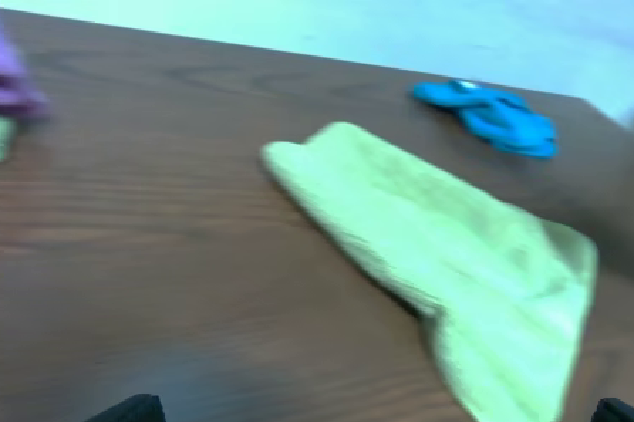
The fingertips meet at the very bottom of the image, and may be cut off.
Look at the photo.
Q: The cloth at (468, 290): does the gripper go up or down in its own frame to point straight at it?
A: down
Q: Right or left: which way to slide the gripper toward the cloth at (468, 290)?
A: right
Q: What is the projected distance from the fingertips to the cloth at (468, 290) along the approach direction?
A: approx. 255 mm
